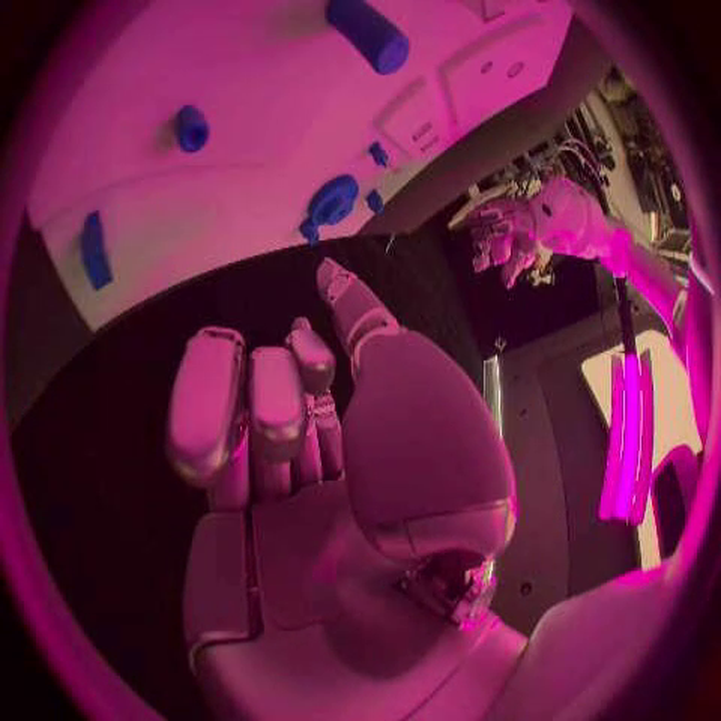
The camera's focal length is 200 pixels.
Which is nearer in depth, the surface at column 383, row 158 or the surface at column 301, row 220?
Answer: The surface at column 383, row 158.
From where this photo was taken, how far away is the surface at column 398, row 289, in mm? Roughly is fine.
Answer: 1132 millimeters.
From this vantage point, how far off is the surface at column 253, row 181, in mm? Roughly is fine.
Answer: 113 millimeters.
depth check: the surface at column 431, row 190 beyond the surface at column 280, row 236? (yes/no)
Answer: Yes.
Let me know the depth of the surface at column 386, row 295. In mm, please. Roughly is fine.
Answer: 1010 millimeters.
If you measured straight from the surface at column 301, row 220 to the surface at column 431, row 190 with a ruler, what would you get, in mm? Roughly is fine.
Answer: 312 millimeters.
